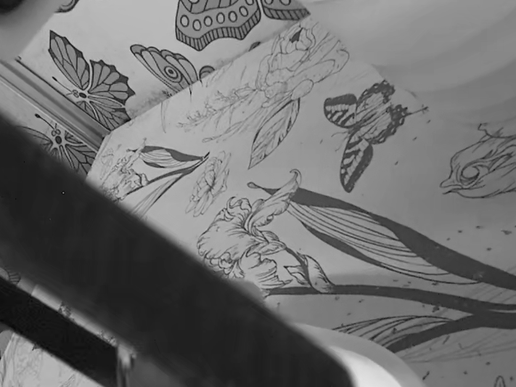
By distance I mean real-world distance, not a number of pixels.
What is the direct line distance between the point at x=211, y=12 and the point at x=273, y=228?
about 31.3 cm
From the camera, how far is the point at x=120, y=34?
about 64.7 cm
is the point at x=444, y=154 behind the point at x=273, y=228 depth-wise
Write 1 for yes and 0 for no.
0
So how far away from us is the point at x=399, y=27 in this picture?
about 22.1 cm
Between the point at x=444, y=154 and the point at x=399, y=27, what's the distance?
about 9.4 cm
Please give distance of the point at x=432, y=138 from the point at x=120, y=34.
about 47.7 cm
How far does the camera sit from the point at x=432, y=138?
about 30.4 cm
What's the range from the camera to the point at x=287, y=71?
about 46.5 cm
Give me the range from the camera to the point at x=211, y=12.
about 57.5 cm
